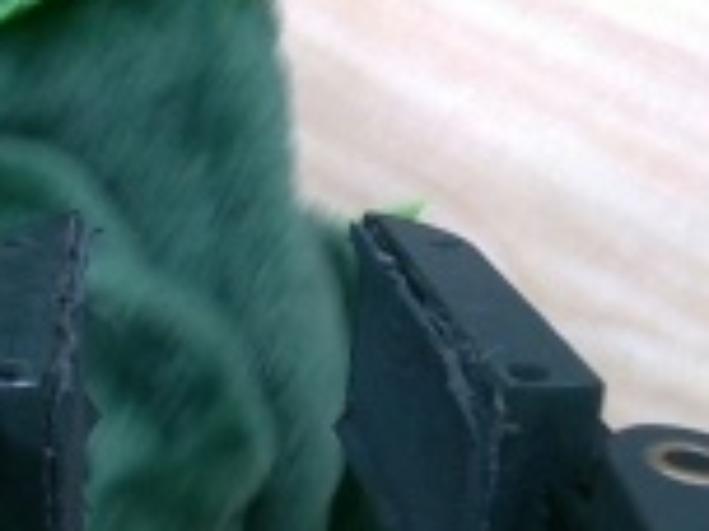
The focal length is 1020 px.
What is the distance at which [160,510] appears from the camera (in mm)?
149

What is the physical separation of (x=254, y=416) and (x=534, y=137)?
0.12 meters

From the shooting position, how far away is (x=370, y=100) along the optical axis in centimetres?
26.3

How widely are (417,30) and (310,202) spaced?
0.219 feet

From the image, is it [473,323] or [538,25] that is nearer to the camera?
[473,323]

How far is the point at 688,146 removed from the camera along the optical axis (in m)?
0.25

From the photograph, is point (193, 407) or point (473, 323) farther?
point (193, 407)

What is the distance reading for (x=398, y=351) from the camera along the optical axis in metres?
0.10

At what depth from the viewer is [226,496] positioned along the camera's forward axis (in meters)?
0.15

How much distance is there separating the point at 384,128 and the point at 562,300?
0.06 metres

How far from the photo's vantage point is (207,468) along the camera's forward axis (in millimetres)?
150

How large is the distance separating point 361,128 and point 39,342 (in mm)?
187

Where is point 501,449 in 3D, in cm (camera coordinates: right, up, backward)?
(1.0, -1.3, -7.7)

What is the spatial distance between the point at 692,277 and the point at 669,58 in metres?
0.07

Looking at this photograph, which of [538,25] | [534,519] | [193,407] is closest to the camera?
[534,519]

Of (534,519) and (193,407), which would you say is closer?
(534,519)

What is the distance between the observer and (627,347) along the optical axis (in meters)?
0.22

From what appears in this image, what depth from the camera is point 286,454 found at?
0.16 m

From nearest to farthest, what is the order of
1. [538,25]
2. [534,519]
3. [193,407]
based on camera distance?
[534,519]
[193,407]
[538,25]

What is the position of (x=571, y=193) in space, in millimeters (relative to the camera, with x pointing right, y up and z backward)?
(47, 16, -242)

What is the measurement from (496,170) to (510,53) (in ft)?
0.14

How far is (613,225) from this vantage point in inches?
9.28

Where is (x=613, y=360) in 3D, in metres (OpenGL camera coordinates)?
(0.049, -0.018, -0.214)
